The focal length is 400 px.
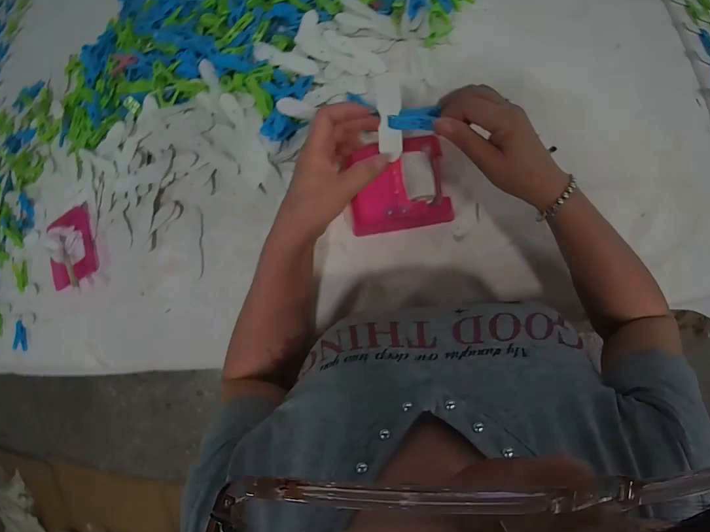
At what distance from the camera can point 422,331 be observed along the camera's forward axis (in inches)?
11.91

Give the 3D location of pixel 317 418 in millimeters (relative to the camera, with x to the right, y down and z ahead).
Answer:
(-26, 104, 260)

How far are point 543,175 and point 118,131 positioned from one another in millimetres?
533

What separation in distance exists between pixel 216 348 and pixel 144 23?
492mm

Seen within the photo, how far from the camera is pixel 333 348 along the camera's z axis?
31.2cm

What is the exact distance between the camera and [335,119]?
0.348 meters

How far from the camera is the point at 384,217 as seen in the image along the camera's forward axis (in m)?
0.425

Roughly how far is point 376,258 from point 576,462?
1.032 feet

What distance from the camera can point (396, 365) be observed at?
280 mm

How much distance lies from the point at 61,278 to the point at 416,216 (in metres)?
0.530

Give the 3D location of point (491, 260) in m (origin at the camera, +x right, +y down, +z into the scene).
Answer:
(0.156, -0.006, 0.443)

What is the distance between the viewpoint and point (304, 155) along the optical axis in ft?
1.138

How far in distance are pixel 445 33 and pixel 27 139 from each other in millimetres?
761

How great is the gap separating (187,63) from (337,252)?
1.107ft

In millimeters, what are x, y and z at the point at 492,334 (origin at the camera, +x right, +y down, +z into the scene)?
(105, 53, 292)

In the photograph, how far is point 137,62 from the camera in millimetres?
477

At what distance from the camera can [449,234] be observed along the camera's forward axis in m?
0.454

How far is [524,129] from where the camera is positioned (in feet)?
0.998
